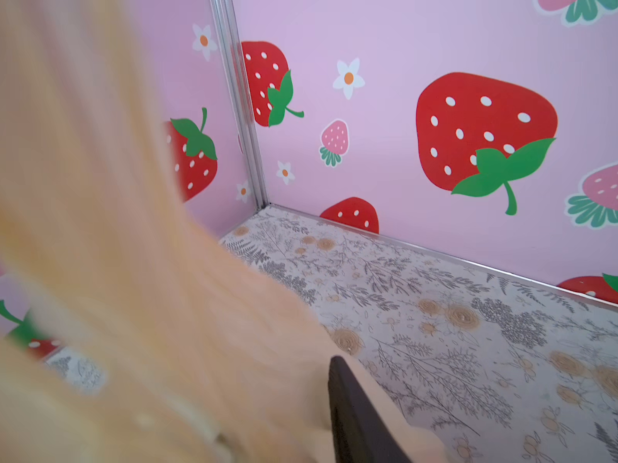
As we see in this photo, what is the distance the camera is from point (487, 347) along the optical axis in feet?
1.168

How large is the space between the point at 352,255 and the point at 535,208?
28.3 cm

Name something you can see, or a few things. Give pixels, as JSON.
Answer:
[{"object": "plastic bag", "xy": [80, 261]}]

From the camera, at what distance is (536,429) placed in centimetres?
28.5

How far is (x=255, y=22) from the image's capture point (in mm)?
527

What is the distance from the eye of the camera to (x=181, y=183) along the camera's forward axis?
0.569 metres

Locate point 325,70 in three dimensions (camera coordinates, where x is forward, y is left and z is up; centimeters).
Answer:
(49.7, -3.0, 29.0)

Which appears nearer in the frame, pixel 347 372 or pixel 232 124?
pixel 347 372

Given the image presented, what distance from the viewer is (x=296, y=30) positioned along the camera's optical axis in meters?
0.490

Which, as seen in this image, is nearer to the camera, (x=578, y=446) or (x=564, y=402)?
(x=578, y=446)

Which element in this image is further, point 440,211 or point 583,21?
point 440,211

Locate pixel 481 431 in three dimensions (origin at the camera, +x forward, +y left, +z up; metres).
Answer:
(0.285, -0.174, -0.191)

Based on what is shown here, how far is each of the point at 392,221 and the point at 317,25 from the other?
381mm

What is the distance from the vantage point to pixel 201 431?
6.1 cm

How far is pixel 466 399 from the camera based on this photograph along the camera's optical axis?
31.0 cm

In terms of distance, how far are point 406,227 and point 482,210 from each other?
13.1 centimetres

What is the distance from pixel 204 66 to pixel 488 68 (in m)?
0.522

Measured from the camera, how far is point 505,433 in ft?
0.931
